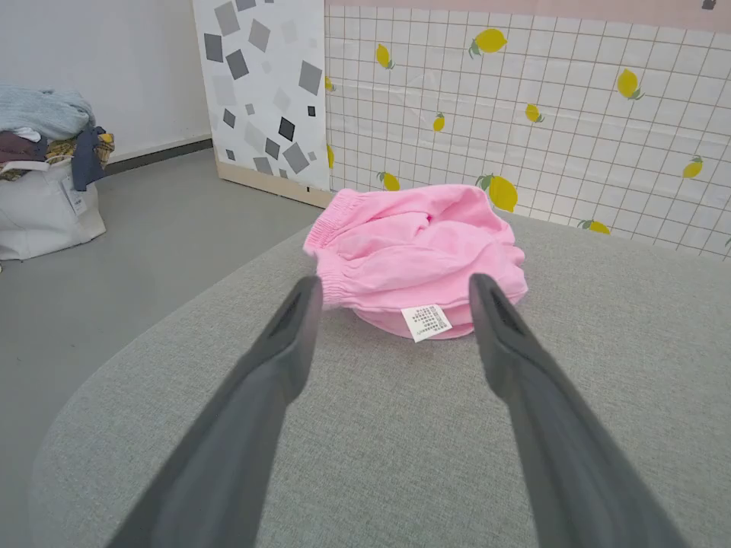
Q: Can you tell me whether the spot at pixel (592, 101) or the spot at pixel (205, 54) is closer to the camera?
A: The spot at pixel (592, 101)
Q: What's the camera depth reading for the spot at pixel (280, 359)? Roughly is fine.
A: 8 centimeters
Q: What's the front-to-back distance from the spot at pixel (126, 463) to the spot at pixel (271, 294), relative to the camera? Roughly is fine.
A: 13 centimeters
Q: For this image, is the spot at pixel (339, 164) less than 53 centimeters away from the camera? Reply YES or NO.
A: NO
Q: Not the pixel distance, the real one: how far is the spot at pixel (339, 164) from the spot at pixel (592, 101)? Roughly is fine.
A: 72 centimeters
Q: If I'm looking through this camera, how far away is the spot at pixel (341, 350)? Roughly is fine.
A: 29 centimeters
